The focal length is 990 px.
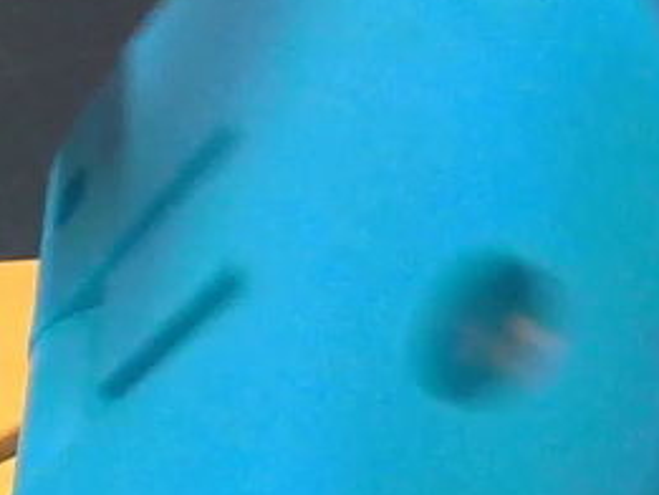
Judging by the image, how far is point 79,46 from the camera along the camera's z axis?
0.945 ft

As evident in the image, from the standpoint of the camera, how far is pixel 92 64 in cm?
28.2

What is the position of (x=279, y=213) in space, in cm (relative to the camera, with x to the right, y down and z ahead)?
(-0.3, -0.2, 5.9)

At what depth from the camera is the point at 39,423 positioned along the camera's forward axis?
0.221ft

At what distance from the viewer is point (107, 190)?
3.09 inches

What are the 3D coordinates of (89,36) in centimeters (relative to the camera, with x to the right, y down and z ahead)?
(-7.2, -6.3, 29.3)

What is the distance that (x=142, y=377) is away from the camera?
0.060 m

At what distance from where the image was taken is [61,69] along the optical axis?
0.917ft

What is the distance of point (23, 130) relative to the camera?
0.260 meters

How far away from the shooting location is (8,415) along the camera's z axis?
0.082m

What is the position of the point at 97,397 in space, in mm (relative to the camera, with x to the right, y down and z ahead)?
(-15, 10, 63)

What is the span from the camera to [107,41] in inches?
11.44
